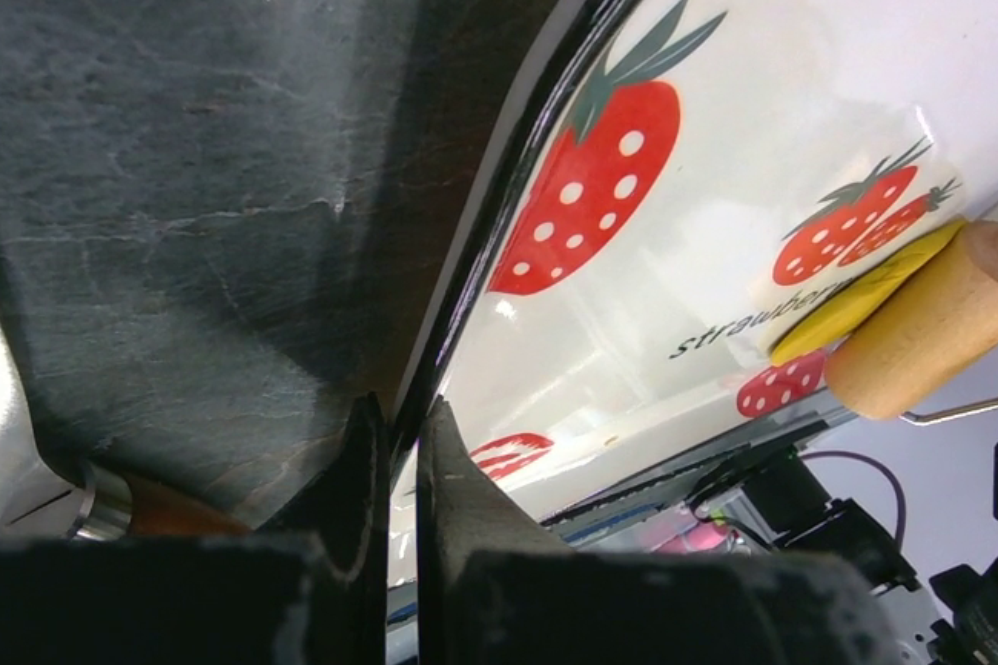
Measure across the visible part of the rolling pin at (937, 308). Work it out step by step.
Physical size ≈ 4.0 cm
Endpoints: (911, 278), (978, 356)
Size in the image = sqrt((978 - 911)^2 + (356 - 278)^2) = 103 px
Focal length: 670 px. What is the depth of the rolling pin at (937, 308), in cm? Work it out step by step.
Depth = focal length * physical size / size in the image = 670 * 4.0 / 103 = 26.0 cm
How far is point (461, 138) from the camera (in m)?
0.099
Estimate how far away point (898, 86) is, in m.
0.152
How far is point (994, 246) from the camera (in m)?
0.256
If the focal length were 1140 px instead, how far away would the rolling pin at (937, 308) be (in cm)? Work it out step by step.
Depth = focal length * physical size / size in the image = 1140 * 4.0 / 103 = 44.3 cm
